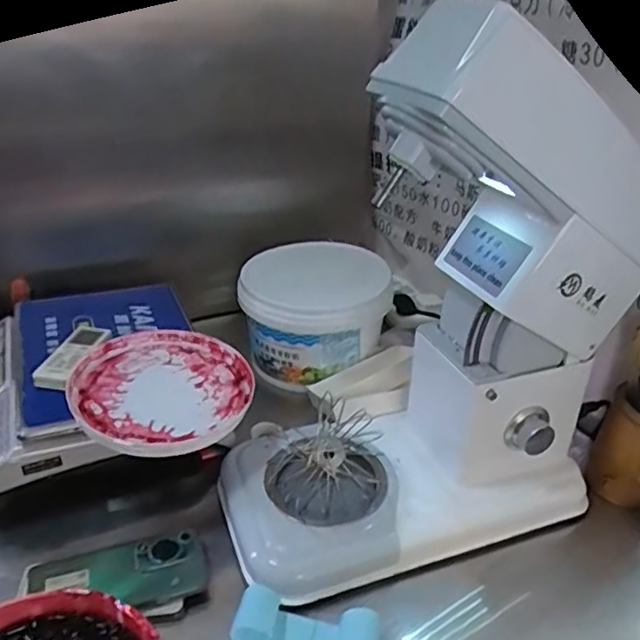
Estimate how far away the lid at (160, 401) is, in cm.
71.6
